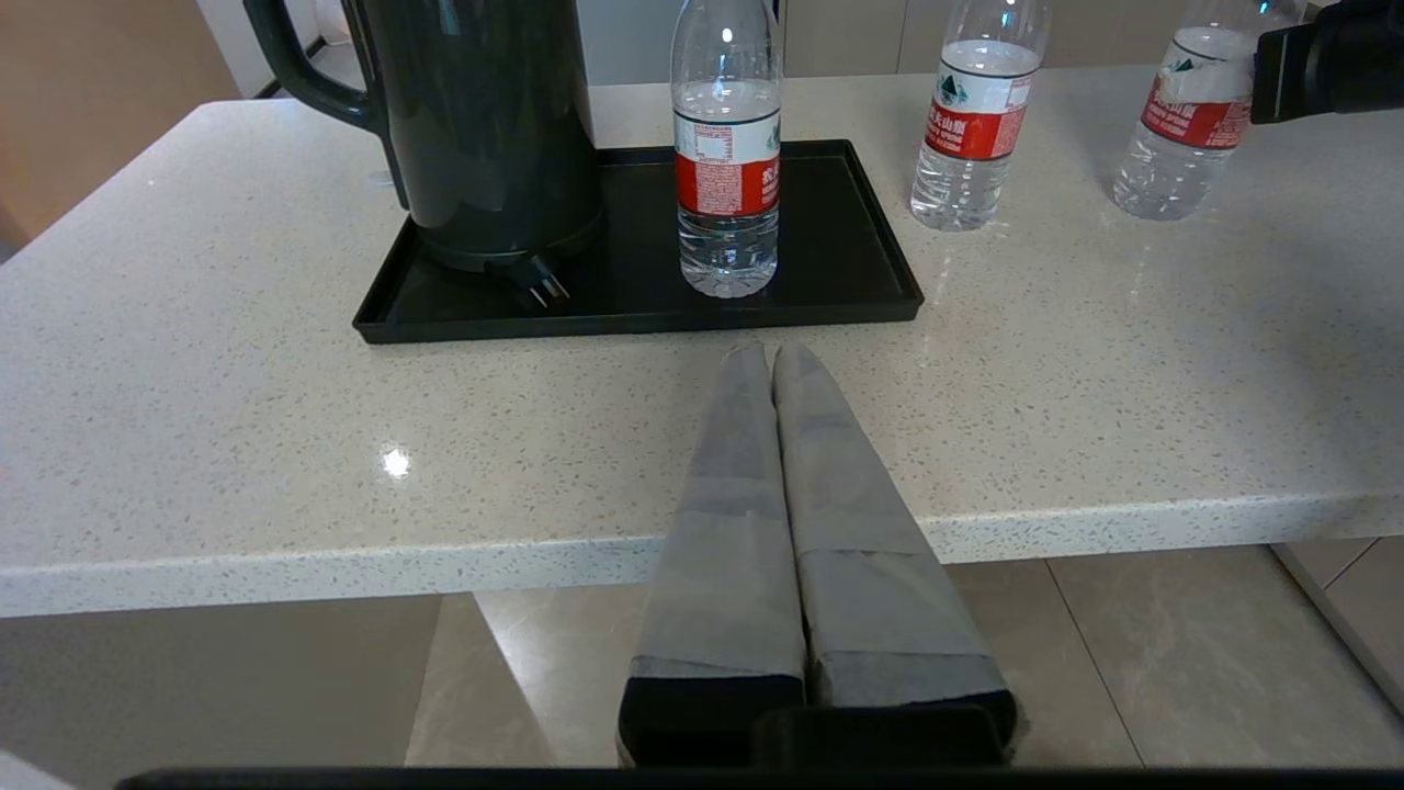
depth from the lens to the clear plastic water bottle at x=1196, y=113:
482 millimetres
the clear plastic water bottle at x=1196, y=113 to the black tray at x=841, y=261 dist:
264 millimetres
